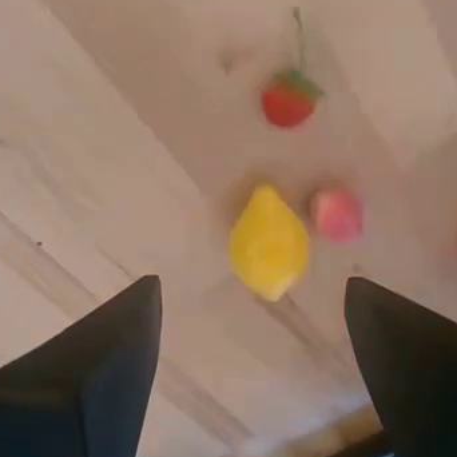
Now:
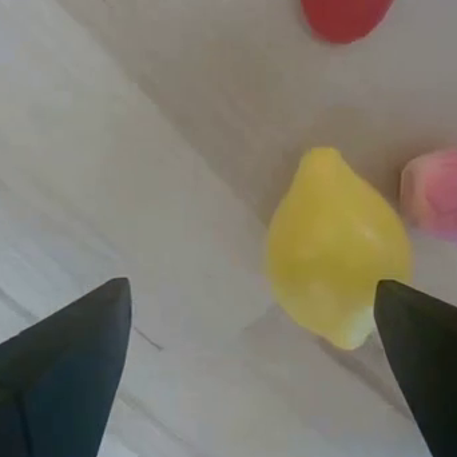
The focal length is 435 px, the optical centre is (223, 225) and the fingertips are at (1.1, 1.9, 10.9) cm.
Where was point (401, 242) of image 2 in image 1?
[305, 244]
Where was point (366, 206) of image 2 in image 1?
[289, 222]
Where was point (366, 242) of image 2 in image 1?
[288, 243]
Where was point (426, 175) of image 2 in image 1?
[324, 205]
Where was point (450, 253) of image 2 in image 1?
[336, 245]
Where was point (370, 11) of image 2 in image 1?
[302, 112]
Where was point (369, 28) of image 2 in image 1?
[300, 121]
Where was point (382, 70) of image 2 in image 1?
[305, 142]
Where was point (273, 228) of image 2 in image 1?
[234, 230]
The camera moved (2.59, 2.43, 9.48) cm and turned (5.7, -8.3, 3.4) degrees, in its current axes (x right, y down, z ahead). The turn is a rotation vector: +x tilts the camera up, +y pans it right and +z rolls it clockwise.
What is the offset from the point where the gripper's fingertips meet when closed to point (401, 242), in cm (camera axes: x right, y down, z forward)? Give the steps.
Same point in image 1: (305, 244)
Lens distortion: small
Corrected for the turn = (305, 244) rotated by (-5.7, 8.3, -3.4) degrees = (376, 282)
Shift in y = 282 - 242 = 40 px
Pixels from centre = 282 - 225 = 57 px
Depth = (focal length · move down - pixels from centre · move ahead) / shift = (435 · 2.43 - 57 · 9.48) / 40 = (1057.05 - 540.36) / 40 = 516.69 / 40 = 12.9 cm
Right of the camera = (x - centre x) · depth / focal length = (401 - 223) · 12.9 / 435 = 5.3 cm
Down from the camera = (y - centre y) · depth / focal length = (242 - 225) · 12.9 / 435 = 0.5 cm
Offset = (right, down, depth) - fingertips = (5.3, 0.5, 12.9) - (1.1, 1.9, 10.9) = (4.2, -1.4, 2.0) cm
Between the fingers? no
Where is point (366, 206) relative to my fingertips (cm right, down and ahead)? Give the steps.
Same point in image 1: (289, 222)
Lens distortion: small
Corrected for the turn = (289, 222) rotated by (-5.7, 8.3, -3.4) degrees = (357, 260)
Shift in y = 260 - 206 = 54 px
Pixels from centre = 260 - 225 = 35 px
Depth = (focal length · move down - pixels from centre · move ahead) / shift = (435 · 2.43 - 35 · 9.48) / 54 = (1057.05 - 331.8) / 54 = 725.25 / 54 = 13.4 cm
Right of the camera = (x - centre x) · depth / focal length = (366 - 223) · 13.4 / 435 = 4.4 cm
Down from the camera = (y - centre y) · depth / focal length = (206 - 225) · 13.4 / 435 = -0.6 cm
Offset = (right, down, depth) - fingertips = (4.4, -0.6, 13.4) - (1.1, 1.9, 10.9) = (3.3, -2.5, 2.5) cm
Between the fingers? no
